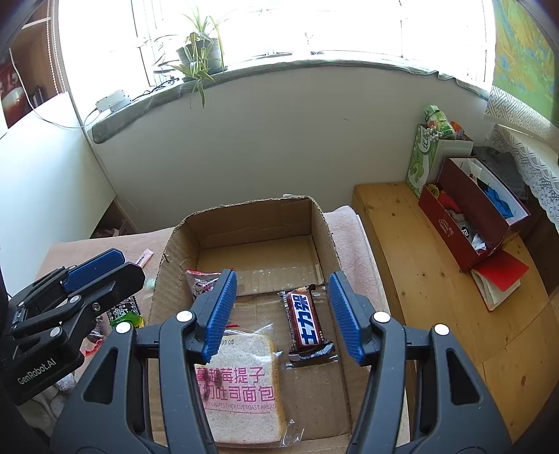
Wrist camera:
depth from camera for the spot at pixel [383, 234]
Give it in cm.
Answer:
about 57.4 cm
From where the camera sits, does the spot at pixel [137, 295] lie nearer than the spot at pixel [193, 165]?
Answer:
yes
What's the length of the vector from the spot at pixel [193, 137] to the spot at pixel [138, 106]? Give it in cm.
Answer:
about 22.0 cm
Given 100 cm, is the spot at pixel [138, 106] nearer the camera than that?
Answer:
yes
Depth of the spot at pixel [282, 262] from the viewer? Give it in cm.
Answer:
about 25.3 cm
